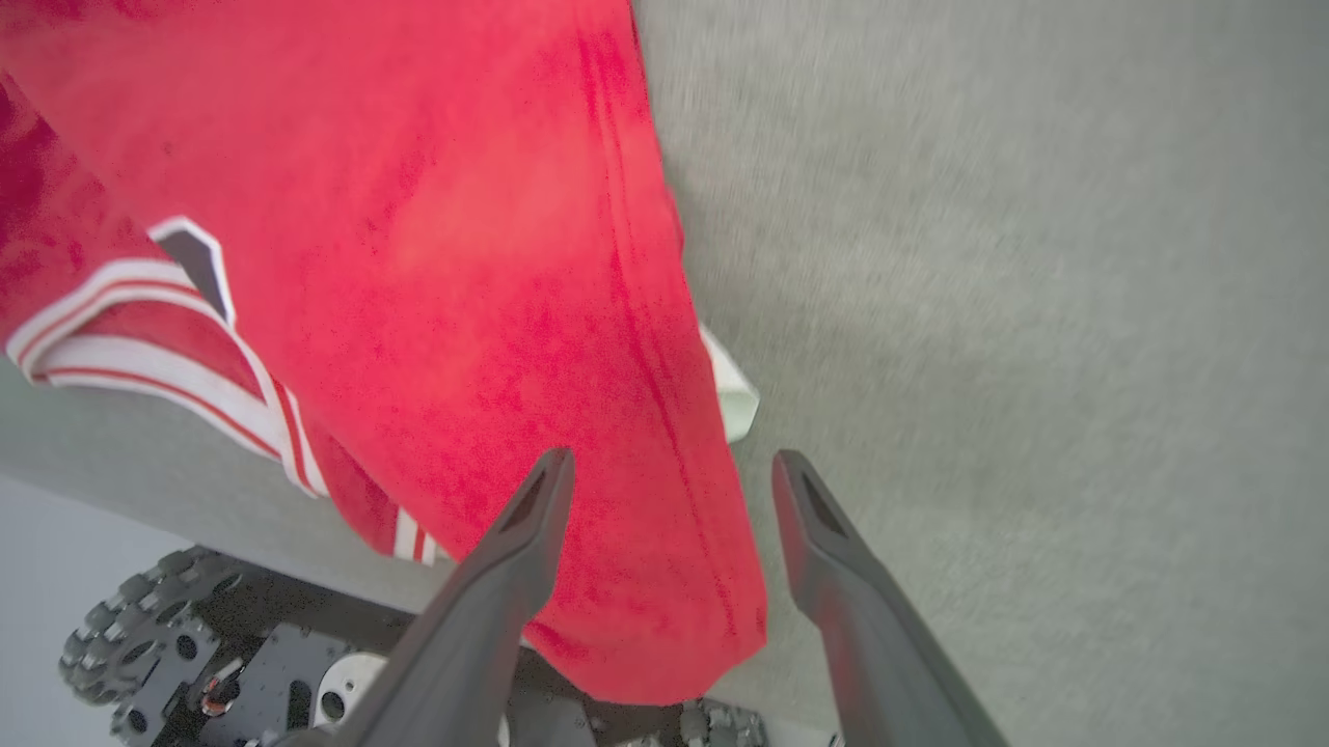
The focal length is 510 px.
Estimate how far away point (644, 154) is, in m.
0.158
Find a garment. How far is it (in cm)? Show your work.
Position in the image: (380, 159)
Edge pixels: (299, 398), (646, 101)
Size in pixels = sqrt((646 - 299)^2 + (398 - 101)^2) = 457 px
True size: about 15.3 cm
Distance = focal length * true size / size in pixels = 510 * 15.3 / 457 = 17.1 cm
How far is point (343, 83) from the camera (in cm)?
16.5
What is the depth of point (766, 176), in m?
0.162
